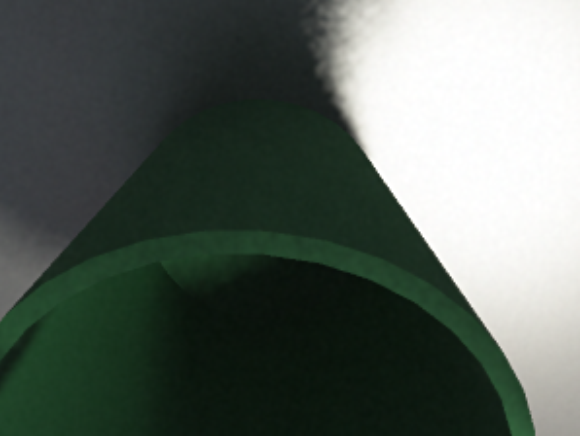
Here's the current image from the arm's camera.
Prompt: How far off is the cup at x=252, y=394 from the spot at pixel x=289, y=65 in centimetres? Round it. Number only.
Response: 7

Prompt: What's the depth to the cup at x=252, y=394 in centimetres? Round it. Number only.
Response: 17

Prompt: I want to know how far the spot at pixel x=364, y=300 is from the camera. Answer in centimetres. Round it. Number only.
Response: 17

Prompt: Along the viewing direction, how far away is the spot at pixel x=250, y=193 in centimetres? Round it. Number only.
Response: 10

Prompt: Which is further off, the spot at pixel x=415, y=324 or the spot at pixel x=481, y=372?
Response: spot at pixel x=415, y=324

